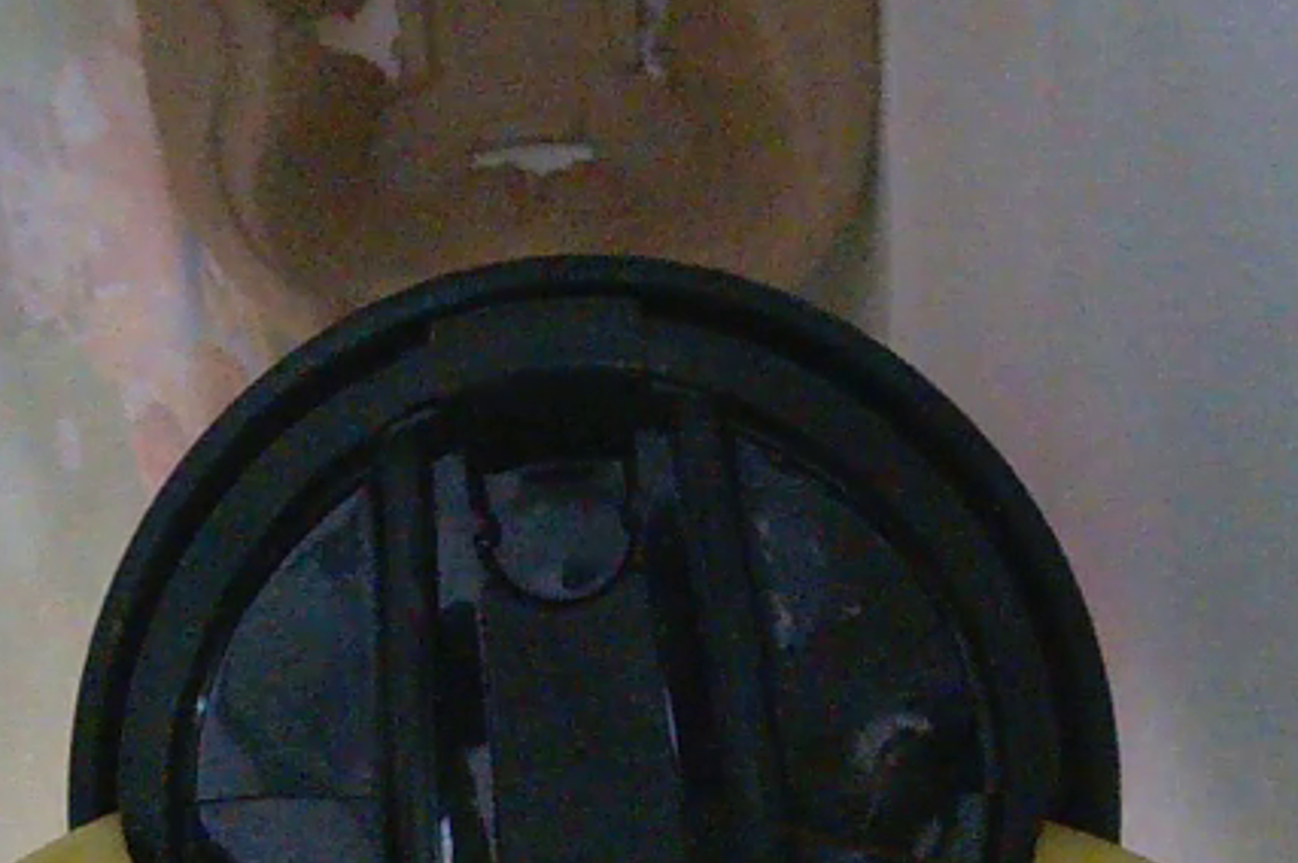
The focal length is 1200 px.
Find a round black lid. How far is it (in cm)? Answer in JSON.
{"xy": [597, 691], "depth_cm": 8.4}
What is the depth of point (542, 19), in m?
0.206
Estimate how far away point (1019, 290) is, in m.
0.225
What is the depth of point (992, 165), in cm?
21.7
